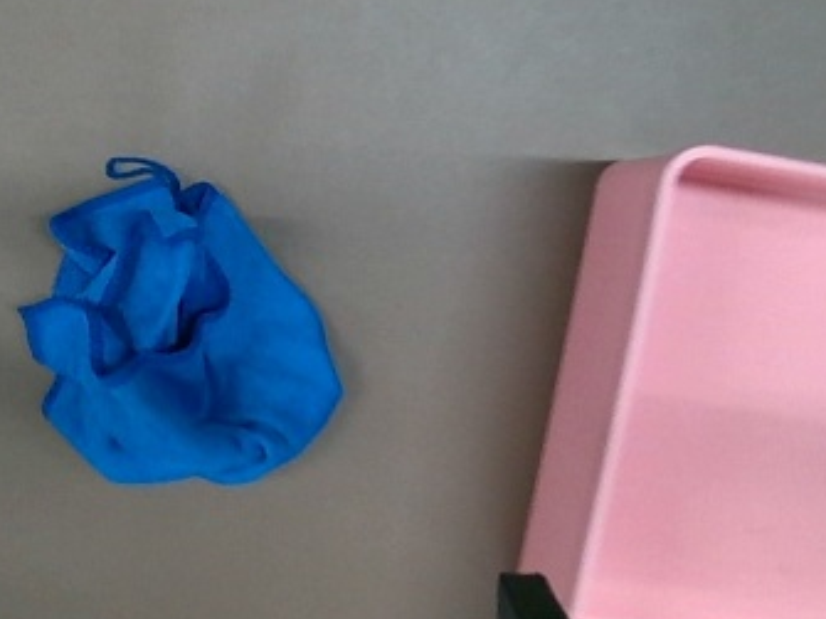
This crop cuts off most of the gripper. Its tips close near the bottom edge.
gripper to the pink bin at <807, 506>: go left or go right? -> Right, no doubt.
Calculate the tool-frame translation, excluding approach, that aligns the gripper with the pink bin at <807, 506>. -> Move 26 centimeters right and 9 centimeters down.
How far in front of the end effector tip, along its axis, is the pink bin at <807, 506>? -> Around 27 centimeters forward.
